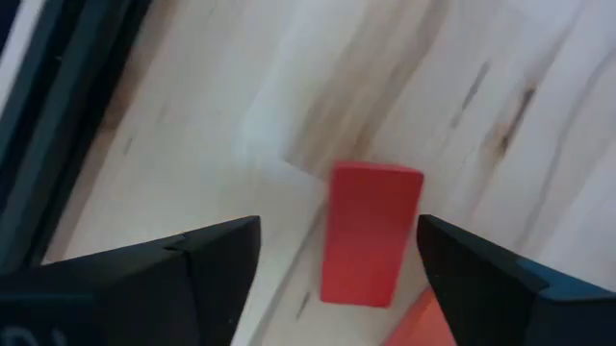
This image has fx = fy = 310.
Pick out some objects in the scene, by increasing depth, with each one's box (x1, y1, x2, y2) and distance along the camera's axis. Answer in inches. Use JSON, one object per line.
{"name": "red object", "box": [321, 162, 424, 308], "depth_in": 4.0}
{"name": "red object", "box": [384, 288, 455, 346], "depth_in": 4.8}

